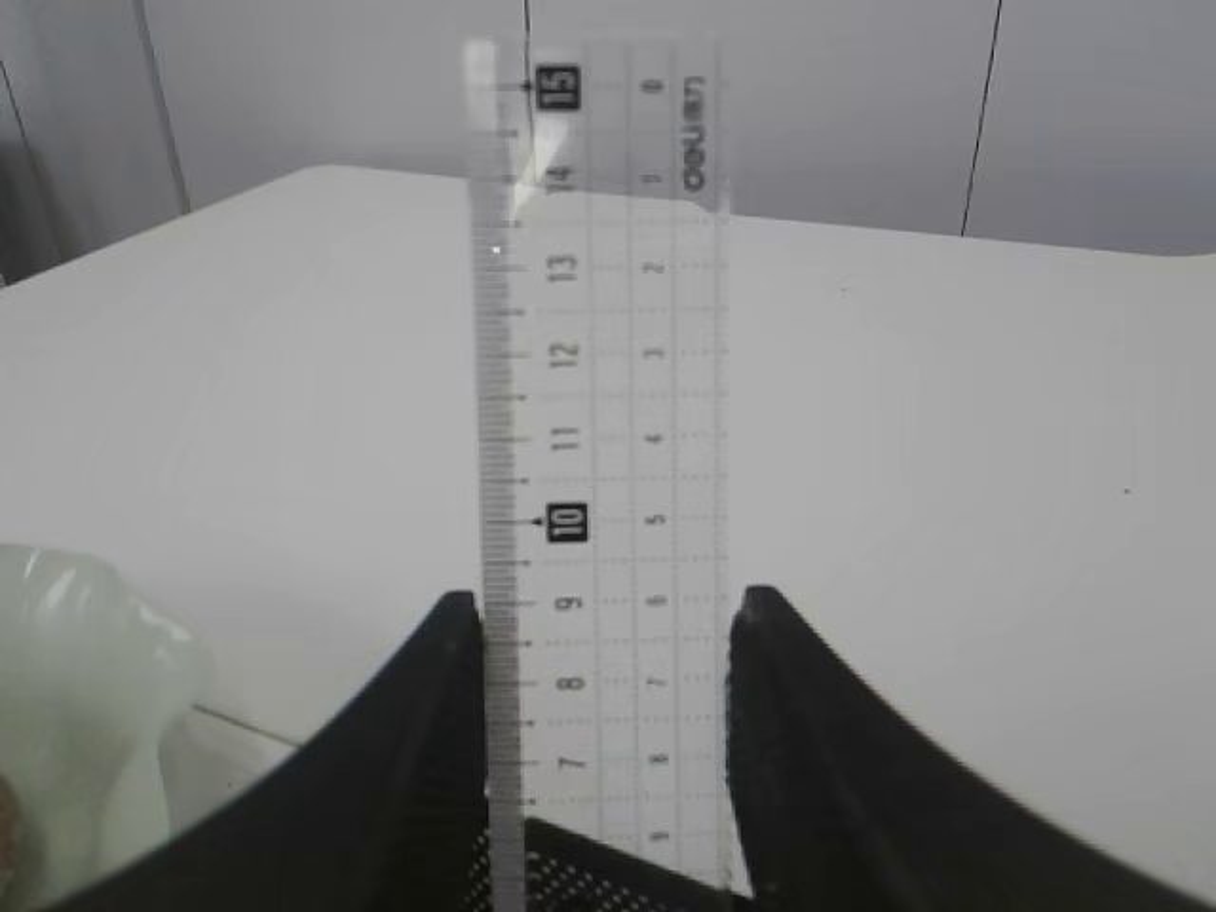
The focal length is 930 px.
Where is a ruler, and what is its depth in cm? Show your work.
Pixel: (597, 189)
Opposite edges: (593, 42), (619, 848)
Apparent span = sqrt((619 - 593)^2 + (848 - 42)^2) = 806 px
True span ≈ 9.9 cm
Distance = focal length * true span / apparent span = 930 * 9.9 / 806 = 11.4 cm
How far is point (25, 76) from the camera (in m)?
1.214
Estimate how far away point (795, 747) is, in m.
0.086
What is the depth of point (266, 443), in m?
0.476
